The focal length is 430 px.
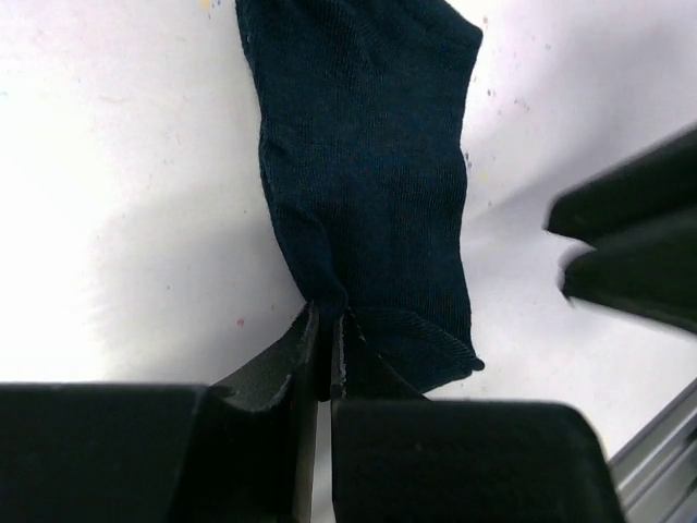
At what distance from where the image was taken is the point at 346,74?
155 mm

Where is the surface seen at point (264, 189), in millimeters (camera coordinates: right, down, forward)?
(-28, -26, 145)

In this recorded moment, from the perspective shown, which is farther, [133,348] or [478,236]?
[478,236]

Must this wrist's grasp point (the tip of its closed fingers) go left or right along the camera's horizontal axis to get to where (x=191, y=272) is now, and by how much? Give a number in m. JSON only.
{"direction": "left", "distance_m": 0.044}

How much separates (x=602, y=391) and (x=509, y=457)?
241mm

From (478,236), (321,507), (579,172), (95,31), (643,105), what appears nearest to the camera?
(321,507)

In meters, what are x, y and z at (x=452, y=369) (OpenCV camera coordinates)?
(0.042, 0.042, 0.170)

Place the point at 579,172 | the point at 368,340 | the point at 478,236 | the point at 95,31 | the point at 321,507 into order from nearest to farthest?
the point at 321,507 → the point at 95,31 → the point at 368,340 → the point at 478,236 → the point at 579,172

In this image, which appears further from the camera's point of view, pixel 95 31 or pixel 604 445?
pixel 604 445

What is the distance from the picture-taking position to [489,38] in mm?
189

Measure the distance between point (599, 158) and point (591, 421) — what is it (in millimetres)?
139

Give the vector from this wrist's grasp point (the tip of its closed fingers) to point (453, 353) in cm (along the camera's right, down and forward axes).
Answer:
(4.9, 1.8, 2.1)

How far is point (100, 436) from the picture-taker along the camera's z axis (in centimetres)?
3.2

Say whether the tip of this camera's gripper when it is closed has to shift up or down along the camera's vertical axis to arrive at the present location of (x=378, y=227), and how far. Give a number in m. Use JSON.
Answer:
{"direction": "up", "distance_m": 0.031}

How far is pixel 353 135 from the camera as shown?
0.512 feet

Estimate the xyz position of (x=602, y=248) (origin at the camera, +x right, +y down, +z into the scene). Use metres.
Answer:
(0.062, -0.004, 0.102)

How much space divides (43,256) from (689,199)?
0.18 m

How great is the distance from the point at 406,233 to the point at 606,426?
16.9 cm

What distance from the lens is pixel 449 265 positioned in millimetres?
173

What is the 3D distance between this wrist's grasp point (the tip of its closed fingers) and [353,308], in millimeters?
10

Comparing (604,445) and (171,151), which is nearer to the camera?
(171,151)

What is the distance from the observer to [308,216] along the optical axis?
0.472 ft

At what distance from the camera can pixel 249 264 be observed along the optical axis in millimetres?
144

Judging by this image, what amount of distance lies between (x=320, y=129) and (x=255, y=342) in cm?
7.8

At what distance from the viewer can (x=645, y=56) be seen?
23.9 cm

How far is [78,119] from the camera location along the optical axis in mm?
122

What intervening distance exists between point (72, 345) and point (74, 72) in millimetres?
79
